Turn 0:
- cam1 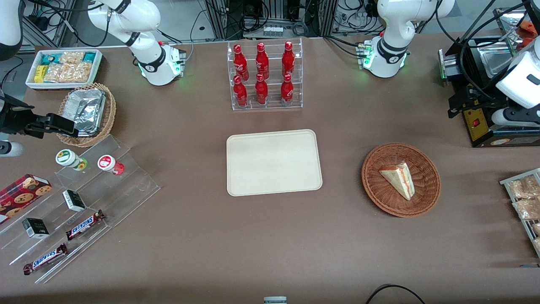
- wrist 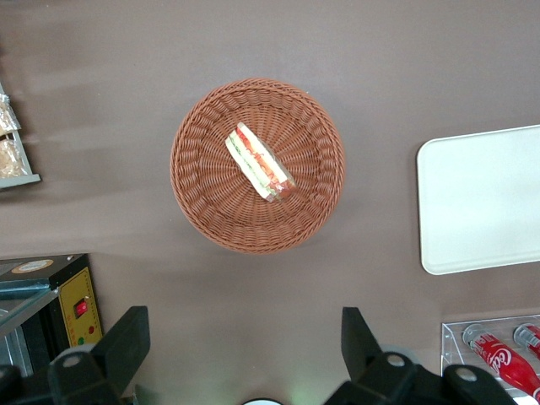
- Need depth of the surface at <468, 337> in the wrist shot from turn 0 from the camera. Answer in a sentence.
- The distance from the camera to the surface at <468, 337> in the wrist shot from turn 0 comes out to 0.669 m.
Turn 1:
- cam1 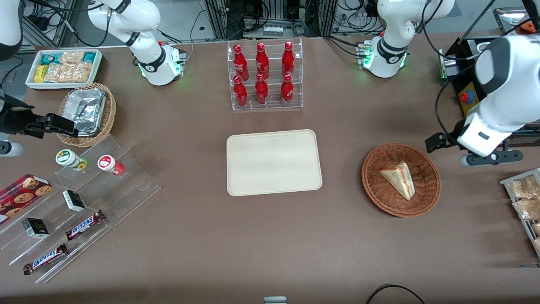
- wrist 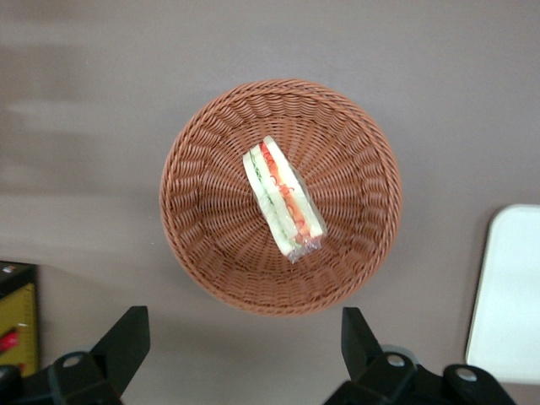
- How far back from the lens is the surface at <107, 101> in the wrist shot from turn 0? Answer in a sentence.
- From where the picture was taken, the surface at <107, 101> in the wrist shot from turn 0 is about 0.575 m away.
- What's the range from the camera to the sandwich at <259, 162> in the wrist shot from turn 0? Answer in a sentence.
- The z-distance from the camera to the sandwich at <259, 162> in the wrist shot from turn 0 is 0.502 m.
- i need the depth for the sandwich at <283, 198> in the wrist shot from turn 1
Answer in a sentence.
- The scene depth at the sandwich at <283, 198> in the wrist shot from turn 1 is 0.351 m.
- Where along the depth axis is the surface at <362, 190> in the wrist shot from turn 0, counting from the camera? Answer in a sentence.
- Seen from the camera, the surface at <362, 190> in the wrist shot from turn 0 lies at a depth of 0.616 m.
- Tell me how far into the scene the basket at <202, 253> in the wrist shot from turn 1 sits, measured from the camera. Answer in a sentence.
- From where the picture was taken, the basket at <202, 253> in the wrist shot from turn 1 is about 0.436 m away.
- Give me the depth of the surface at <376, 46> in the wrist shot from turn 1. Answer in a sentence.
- From the lens, the surface at <376, 46> in the wrist shot from turn 1 is about 0.411 m away.
